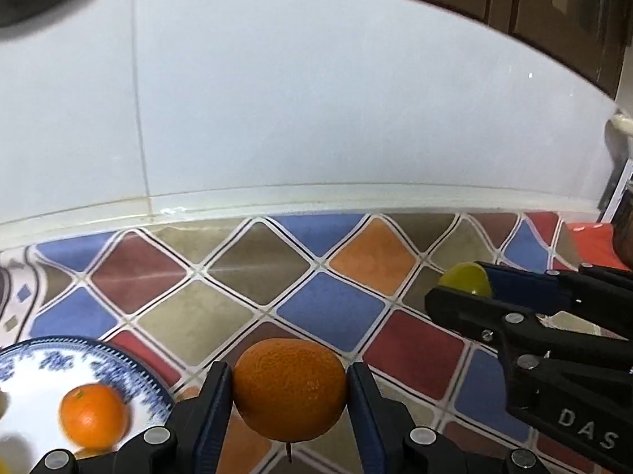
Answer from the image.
- If the orange at (288, 384) were perfectly sharp in this shot, would any blur on the yellow-green fruit at (467, 277) come from it being behind the focus or in front of the focus?
= behind the focus
- Would the orange at (288, 384) need a longer hook than the yellow-green fruit at (467, 277) to pull it in to the camera?
= no
- If this photo were printed as a transparency, would the yellow-green fruit at (467, 277) appear on the right or left when viewed face-up?
= right
